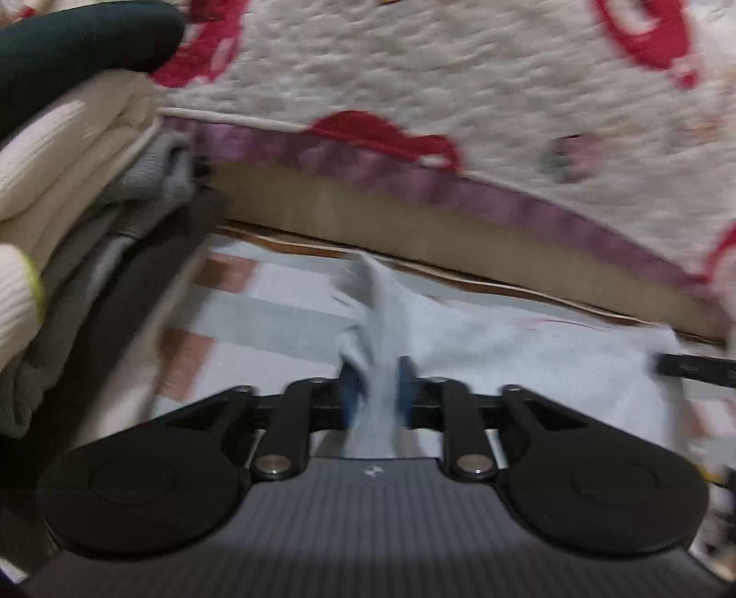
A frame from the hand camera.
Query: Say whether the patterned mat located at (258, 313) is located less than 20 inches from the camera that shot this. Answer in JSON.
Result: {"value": true}
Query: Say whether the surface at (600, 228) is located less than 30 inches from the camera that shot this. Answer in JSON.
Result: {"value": true}
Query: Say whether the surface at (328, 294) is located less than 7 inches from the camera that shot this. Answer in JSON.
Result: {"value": false}
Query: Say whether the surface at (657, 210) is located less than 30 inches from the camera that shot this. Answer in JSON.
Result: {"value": true}
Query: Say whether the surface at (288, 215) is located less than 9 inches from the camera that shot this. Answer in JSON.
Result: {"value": false}
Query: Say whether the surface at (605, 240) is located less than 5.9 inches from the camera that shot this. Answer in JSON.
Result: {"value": false}
